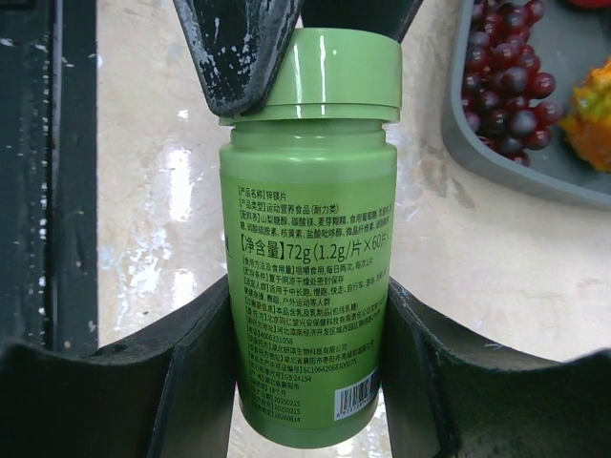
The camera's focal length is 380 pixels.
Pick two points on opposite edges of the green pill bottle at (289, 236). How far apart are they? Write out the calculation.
True size ≈ 4.6 cm
Edge pixels: (226, 232), (390, 243)
Apparent size = √((390 - 226)² + (243 - 232)²) = 164 px
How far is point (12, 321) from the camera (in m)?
0.29
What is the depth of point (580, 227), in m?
0.36
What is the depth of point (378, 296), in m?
0.11
